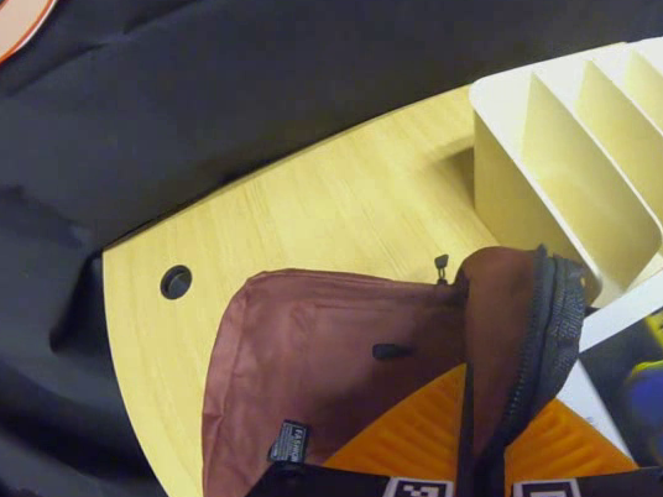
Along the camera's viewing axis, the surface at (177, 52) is 0.346 metres out.
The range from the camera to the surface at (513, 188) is 0.325 metres.
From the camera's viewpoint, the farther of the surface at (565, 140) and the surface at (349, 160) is the surface at (349, 160).
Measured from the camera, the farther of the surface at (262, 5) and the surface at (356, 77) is the surface at (356, 77).
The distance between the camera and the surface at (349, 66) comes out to 0.446 metres.
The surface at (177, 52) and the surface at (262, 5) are 0.102 metres apart.
